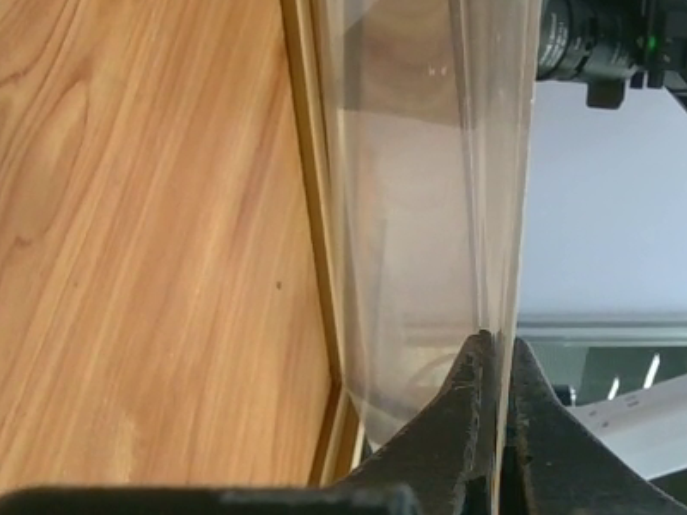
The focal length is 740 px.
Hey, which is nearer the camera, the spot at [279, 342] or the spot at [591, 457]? Checking the spot at [279, 342] against the spot at [591, 457], the one with less depth is the spot at [591, 457].
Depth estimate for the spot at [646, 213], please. The distance between the lens and the spot at [646, 213] is 73.4 centimetres.
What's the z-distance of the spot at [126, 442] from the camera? Relative to the camera, the spot at [126, 442] sits at a depth of 20.3 centimetres.
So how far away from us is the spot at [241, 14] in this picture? From where the picture was taken, the spot at [241, 14] is about 29.5 centimetres away.
